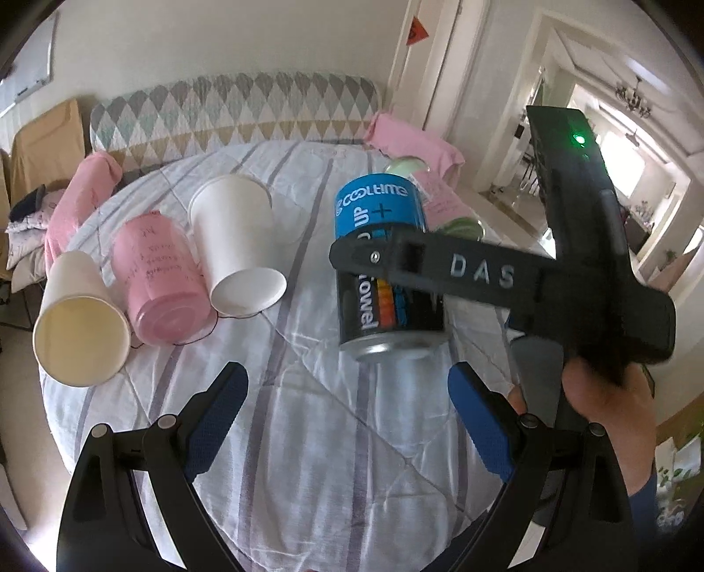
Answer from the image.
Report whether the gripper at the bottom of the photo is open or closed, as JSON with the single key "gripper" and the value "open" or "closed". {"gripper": "open"}
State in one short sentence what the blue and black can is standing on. The blue and black can is standing on a white striped cloth.
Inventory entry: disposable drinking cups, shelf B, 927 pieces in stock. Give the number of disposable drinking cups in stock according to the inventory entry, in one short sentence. There are 927 pieces in stock.
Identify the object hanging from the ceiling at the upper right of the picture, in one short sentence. It is a chandelier.
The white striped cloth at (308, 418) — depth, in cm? 14.3 cm
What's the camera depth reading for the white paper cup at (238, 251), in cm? 15.1 cm
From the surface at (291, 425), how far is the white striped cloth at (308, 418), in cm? 1.1 cm
